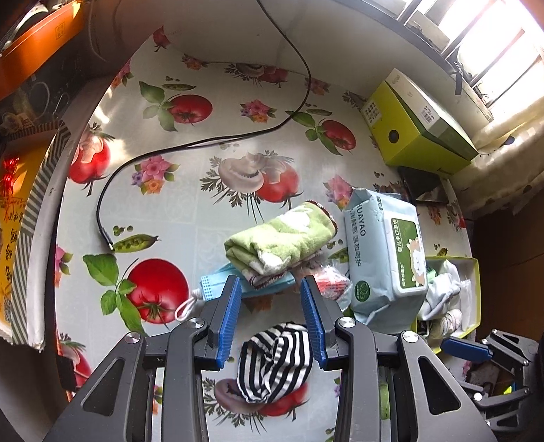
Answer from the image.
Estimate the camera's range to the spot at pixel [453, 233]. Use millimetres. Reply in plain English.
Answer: The spot at pixel [453, 233] appears at a camera distance of 360 mm.
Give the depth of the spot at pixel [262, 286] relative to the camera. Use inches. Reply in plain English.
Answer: Seen from the camera, the spot at pixel [262, 286] lies at a depth of 6.9 in.
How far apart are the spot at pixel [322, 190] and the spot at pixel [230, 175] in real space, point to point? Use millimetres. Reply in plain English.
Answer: Straight-line distance, the spot at pixel [322, 190] to the spot at pixel [230, 175]: 123 mm.
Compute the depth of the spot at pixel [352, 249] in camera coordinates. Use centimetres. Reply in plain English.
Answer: The spot at pixel [352, 249] lies at roughly 24.4 cm from the camera.
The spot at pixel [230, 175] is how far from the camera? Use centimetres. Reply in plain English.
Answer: The distance between the lens and the spot at pixel [230, 175] is 25.4 cm.
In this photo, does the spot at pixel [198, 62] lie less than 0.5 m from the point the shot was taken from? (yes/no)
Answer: Yes.
